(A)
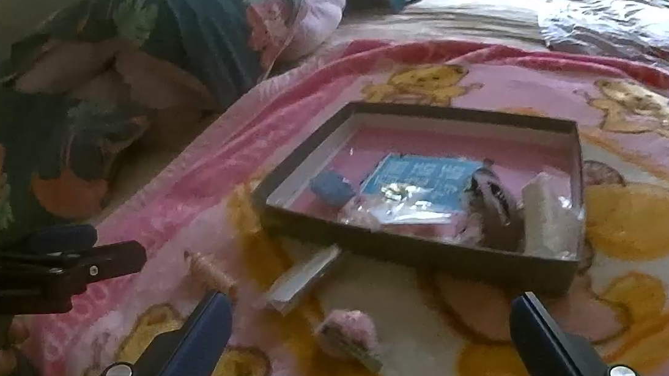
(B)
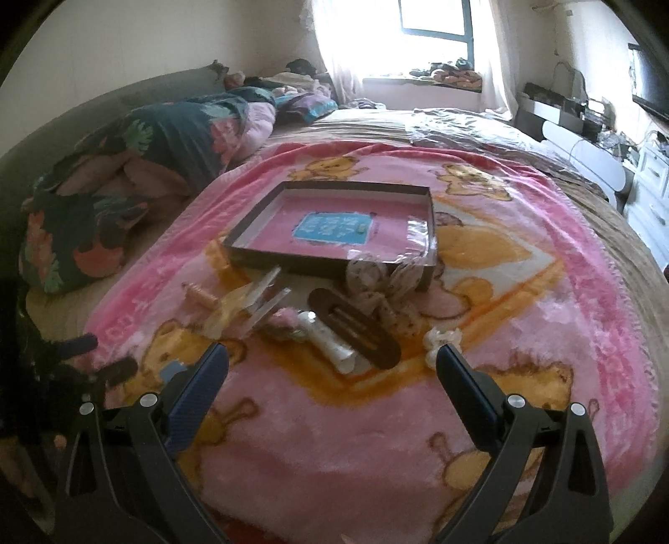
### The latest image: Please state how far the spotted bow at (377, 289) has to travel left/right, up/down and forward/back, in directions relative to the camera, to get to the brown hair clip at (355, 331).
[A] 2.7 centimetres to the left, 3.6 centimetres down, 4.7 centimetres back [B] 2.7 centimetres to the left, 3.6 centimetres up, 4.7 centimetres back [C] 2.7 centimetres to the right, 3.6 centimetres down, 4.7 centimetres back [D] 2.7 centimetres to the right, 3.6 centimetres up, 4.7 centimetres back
[A] 2.7 centimetres to the left, 3.6 centimetres down, 4.7 centimetres back

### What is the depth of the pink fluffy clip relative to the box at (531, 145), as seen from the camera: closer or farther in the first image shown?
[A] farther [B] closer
[B] closer

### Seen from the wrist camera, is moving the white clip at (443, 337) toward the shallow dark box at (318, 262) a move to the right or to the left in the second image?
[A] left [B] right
[A] left

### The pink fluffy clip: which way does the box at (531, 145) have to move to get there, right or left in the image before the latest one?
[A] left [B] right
[A] left

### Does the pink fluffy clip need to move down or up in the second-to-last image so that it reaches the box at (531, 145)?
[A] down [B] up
[B] up

